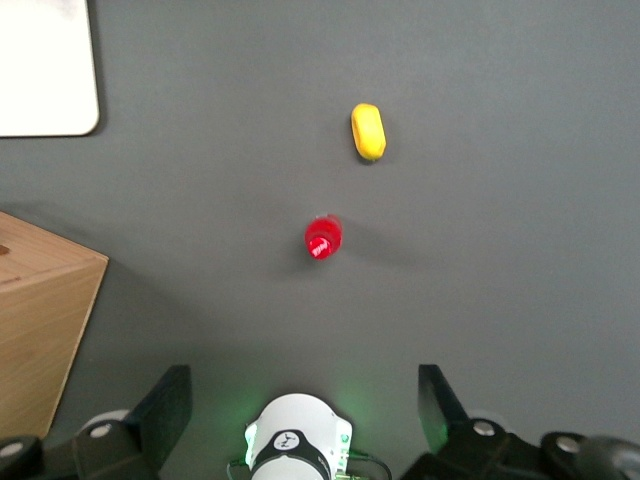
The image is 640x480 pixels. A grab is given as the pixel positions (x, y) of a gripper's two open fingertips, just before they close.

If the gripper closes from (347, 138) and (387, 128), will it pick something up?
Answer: Yes

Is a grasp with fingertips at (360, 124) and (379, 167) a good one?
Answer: No

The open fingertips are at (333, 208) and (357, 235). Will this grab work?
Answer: No

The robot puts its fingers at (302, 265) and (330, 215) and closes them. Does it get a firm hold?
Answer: Yes

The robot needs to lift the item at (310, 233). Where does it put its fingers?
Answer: [[301, 235], [341, 242]]

